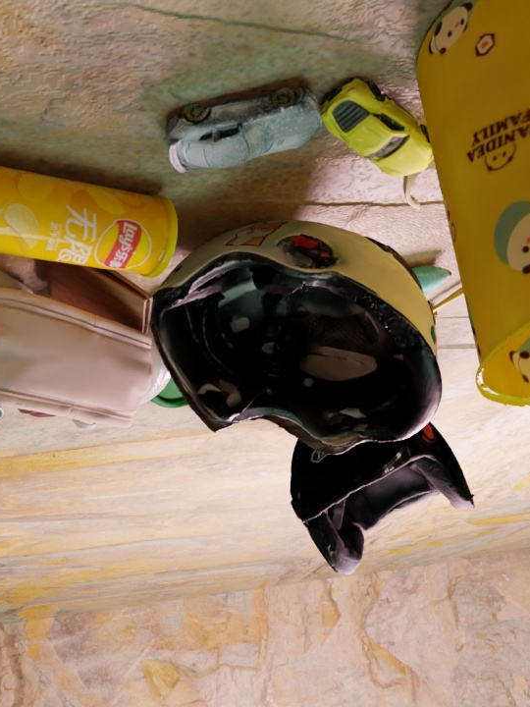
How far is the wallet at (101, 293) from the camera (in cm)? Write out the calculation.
Edges: (41, 267), (148, 309)
Actual span: about 10.7 cm
Apparent span = sqrt((148 - 41)^2 + (309 - 267)^2) = 115 px
Focal length: about 900 px
Distance = focal length * actual span / apparent span = 900 * 10.7 / 115 = 83.7 cm
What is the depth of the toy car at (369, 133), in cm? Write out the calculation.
Edges: (331, 91), (426, 169)
Actual span: about 9.6 cm
Apparent span = sqrt((426 - 331)^2 + (169 - 91)^2) = 123 px
Distance = focal length * actual span / apparent span = 900 * 9.6 / 123 = 70.2 cm
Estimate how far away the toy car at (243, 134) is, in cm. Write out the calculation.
Edges: (168, 143), (320, 115)
Actual span: about 11.9 cm
Apparent span = sqrt((320 - 168)^2 + (143 - 115)^2) = 155 px
Distance = focal length * actual span / apparent span = 900 * 11.9 / 155 = 69.1 cm
